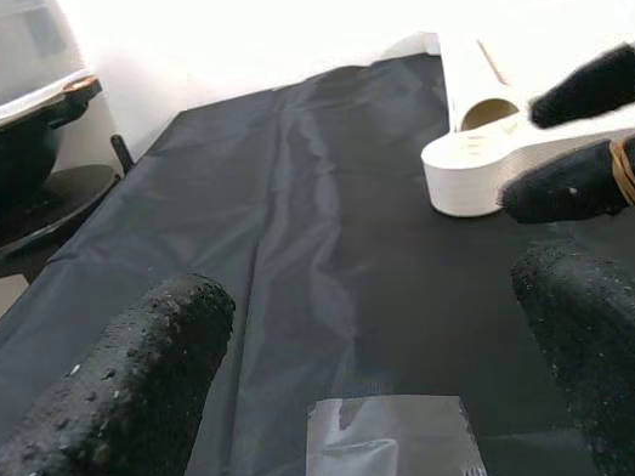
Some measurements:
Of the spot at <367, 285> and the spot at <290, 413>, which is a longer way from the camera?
the spot at <367, 285>
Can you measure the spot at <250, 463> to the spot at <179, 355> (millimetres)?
roughly 121 millimeters
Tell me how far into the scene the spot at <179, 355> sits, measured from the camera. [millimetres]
roughly 77 millimeters
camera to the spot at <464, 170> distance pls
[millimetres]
roughly 268 millimeters
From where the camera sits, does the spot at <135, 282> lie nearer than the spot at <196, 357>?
no
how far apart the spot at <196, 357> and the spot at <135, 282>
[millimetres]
roughly 258 millimeters
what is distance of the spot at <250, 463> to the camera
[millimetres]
roughly 180 millimeters
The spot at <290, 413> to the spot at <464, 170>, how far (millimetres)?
roughly 159 millimeters
